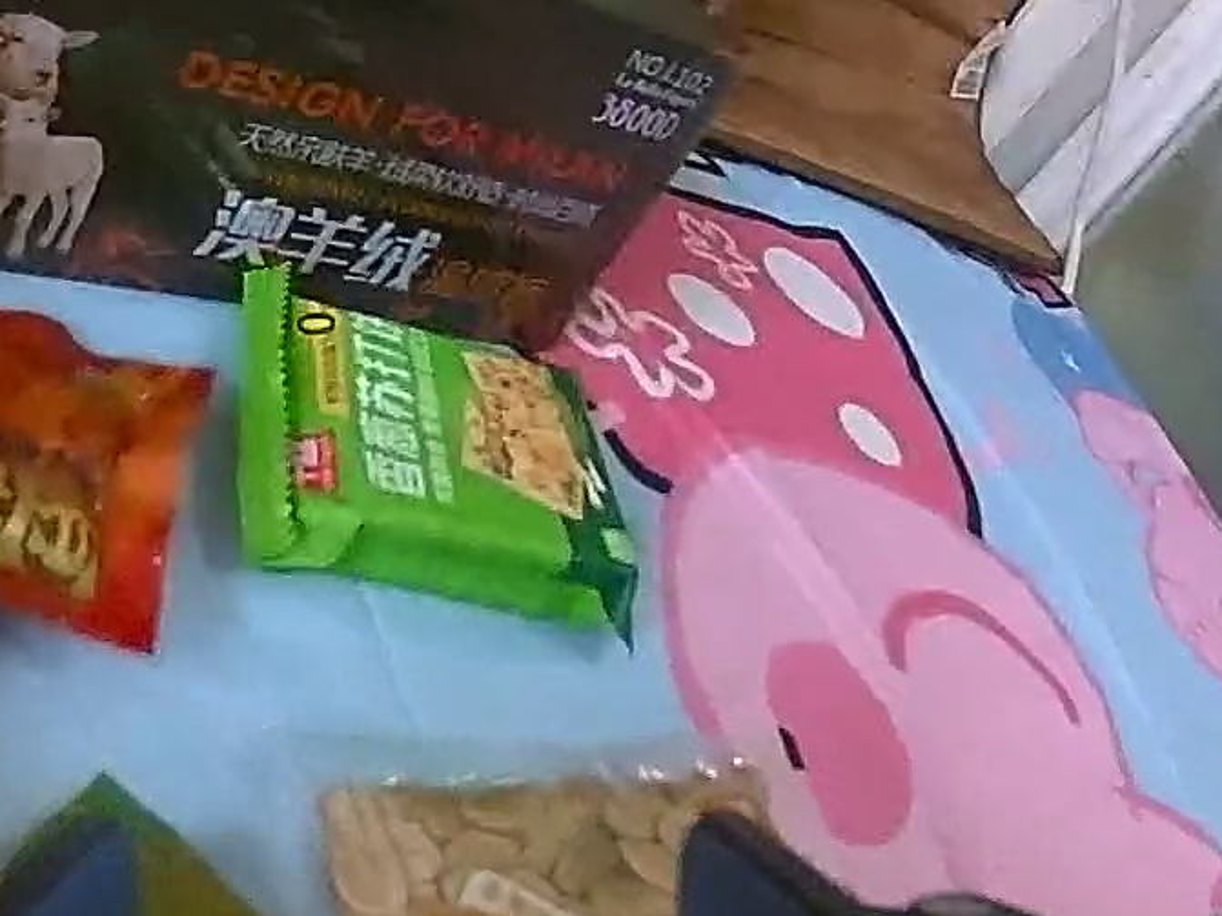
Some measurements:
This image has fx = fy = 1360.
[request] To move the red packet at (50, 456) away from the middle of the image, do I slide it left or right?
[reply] left
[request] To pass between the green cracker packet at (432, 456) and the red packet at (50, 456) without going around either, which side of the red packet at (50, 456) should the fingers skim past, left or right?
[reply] right
